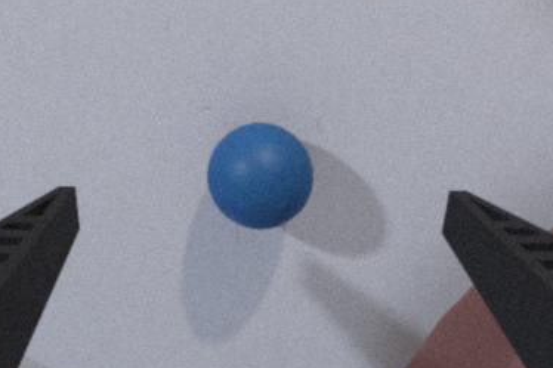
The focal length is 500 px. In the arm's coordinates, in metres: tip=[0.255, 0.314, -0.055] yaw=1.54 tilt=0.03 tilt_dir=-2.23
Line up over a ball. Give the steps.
Ball: at (260, 176)
Going straight down, the gripper lands at: (258, 171)
Gap right in the picture ≈ 0.000 m
Gap up in the picture ≈ -0.002 m
Picture right, in the arm's axes = (cos(yaw), sin(yaw)) = (cos(1.54), sin(1.54)) = (0.031, 1.000)
Picture up, in the arm's axes = (-sin(yaw), cos(yaw)) = (-1.000, 0.031)
Move = gap right * picture right + gap up * picture up = 0.000 * (0.031, 1.000) + (-0.002) * (-1.000, 0.031) = (0.002, 0.000) m
New position = tip + move = (0.255, 0.314) + (0.002, 0.000) = (0.257, 0.314) m
Distance to move = sqrt(0.002^2 + 0.000^2) = 0.002 m
Lined up to begin with (within 0.02 m)? 0.002 < 0.02, so yes
